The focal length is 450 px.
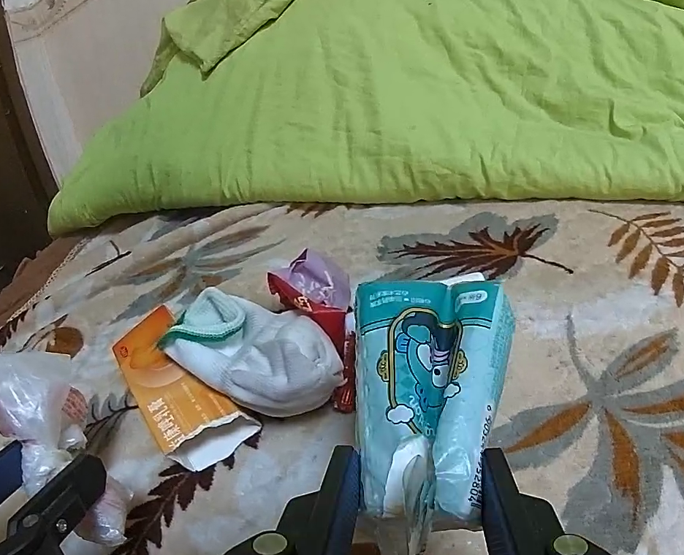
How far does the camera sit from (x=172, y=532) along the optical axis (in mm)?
182

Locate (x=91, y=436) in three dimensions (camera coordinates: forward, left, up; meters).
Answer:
(0.250, 0.170, -0.096)

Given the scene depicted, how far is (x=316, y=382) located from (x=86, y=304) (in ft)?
1.050

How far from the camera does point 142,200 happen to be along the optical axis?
518 millimetres

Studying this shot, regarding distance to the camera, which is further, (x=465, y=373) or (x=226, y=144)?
(x=226, y=144)

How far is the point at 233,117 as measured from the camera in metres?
0.487

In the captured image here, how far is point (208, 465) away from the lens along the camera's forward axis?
0.215m

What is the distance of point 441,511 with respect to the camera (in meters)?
0.097

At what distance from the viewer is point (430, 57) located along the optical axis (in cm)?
45.5

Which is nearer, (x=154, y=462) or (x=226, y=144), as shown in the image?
(x=154, y=462)

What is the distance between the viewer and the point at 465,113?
16.77 inches

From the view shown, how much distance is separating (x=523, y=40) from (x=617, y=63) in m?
0.114

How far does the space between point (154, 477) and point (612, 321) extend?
0.283 meters

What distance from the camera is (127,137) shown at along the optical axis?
1.738ft

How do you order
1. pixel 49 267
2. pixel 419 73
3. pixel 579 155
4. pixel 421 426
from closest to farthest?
pixel 421 426
pixel 579 155
pixel 419 73
pixel 49 267

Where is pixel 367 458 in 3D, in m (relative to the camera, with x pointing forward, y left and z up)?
(0.109, -0.006, -0.047)

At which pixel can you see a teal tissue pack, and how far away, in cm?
(429, 380), 12.0 cm

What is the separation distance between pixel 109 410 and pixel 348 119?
0.346 metres
